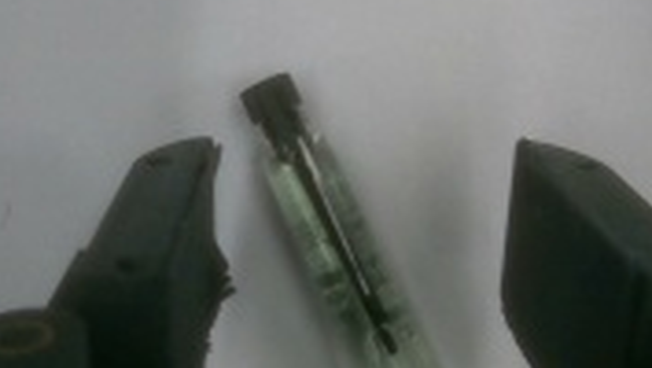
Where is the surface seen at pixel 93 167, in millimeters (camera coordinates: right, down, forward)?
(-35, -3, 120)

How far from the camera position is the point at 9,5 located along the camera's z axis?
0.12m

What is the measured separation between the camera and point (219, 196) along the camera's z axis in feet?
0.40

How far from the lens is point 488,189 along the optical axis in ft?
0.40

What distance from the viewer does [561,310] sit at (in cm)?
8.4

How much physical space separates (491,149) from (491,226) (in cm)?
1.2

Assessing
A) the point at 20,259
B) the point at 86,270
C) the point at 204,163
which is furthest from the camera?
the point at 20,259

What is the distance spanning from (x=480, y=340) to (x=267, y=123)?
46 millimetres

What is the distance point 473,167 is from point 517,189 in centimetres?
2.9

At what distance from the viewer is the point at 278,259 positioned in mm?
121

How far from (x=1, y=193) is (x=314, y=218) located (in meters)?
0.05

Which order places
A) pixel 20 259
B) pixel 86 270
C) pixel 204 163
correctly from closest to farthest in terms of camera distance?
pixel 86 270
pixel 204 163
pixel 20 259

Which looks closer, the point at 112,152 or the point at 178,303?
the point at 178,303

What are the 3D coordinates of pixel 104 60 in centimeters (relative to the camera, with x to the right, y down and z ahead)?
(-3.4, -1.9, 12.0)

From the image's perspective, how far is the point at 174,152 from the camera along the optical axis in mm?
95

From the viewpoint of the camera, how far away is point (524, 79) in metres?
0.12

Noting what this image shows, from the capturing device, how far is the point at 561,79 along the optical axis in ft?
0.41

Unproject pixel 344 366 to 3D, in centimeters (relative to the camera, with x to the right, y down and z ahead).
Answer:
(0.3, 2.7, 12.2)

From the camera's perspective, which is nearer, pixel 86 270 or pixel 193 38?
pixel 86 270

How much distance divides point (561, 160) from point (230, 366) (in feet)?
0.19

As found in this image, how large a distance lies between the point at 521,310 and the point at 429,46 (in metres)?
0.05

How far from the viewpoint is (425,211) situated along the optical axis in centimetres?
12.2

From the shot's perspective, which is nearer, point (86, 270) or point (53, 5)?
point (86, 270)
